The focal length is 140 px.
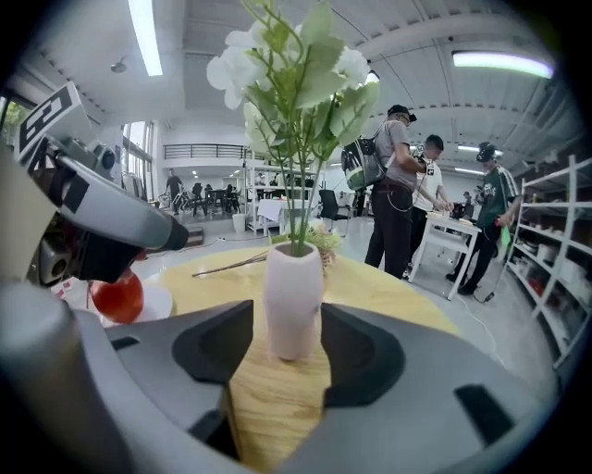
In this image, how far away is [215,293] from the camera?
23.5 cm

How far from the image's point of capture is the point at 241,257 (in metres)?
0.36

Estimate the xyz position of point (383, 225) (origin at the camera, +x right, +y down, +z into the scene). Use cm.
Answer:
(75.2, -8.5, 99.1)

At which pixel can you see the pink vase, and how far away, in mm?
(293, 301), 102 mm

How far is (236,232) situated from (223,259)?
114.95 inches

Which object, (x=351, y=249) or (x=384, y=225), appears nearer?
(x=384, y=225)

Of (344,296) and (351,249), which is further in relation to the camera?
(351,249)

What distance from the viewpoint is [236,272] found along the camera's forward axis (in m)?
0.30

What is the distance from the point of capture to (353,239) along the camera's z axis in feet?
9.17

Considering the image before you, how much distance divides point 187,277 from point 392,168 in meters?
1.28

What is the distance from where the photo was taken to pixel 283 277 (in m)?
0.10

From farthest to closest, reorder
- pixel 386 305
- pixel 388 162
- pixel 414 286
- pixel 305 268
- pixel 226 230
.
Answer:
pixel 226 230 > pixel 414 286 > pixel 388 162 > pixel 386 305 > pixel 305 268

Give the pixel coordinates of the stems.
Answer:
[301,239]

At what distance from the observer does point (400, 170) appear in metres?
0.80

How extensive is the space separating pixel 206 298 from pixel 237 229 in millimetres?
3118

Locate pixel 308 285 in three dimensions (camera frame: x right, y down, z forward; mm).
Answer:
(15, 38, 102)

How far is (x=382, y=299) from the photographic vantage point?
233 millimetres

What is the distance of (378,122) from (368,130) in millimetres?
466

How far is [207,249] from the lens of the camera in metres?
2.22
